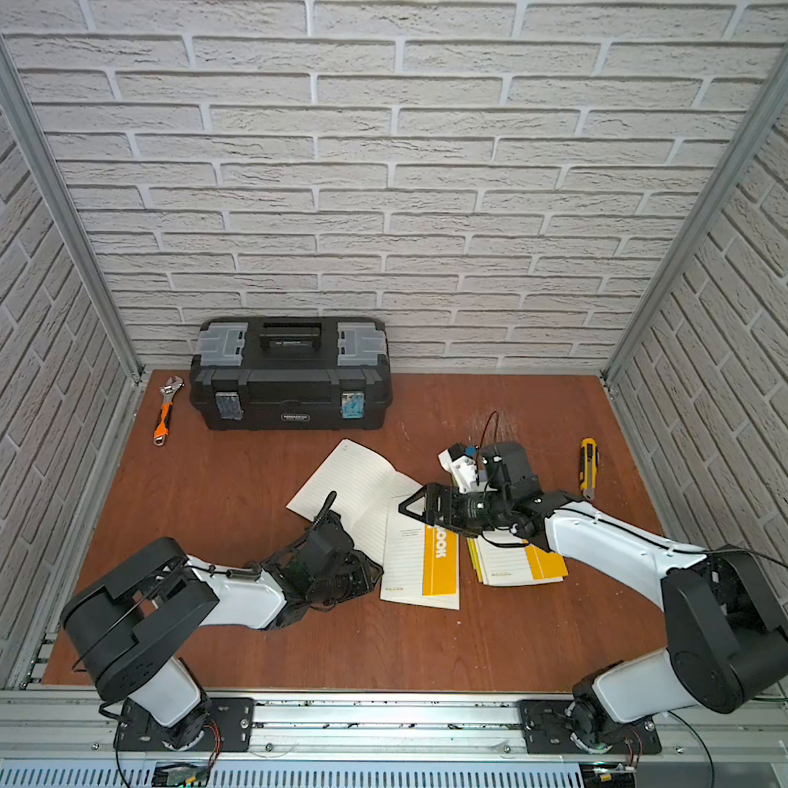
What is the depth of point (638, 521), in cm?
98.4
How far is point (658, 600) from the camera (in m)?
0.50
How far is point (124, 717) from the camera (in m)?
0.76
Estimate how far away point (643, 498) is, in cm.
101.9
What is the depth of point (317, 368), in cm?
98.7
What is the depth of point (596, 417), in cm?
114.9
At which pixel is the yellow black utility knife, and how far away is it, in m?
(589, 447), 1.074 m
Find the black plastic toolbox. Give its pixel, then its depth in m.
(247, 372), 0.980 m
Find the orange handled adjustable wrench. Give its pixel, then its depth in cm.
(162, 424), 110.9 cm
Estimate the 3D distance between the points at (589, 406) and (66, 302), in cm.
114.9
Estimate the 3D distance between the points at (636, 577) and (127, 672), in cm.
50.5
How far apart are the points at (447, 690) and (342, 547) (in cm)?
30.6
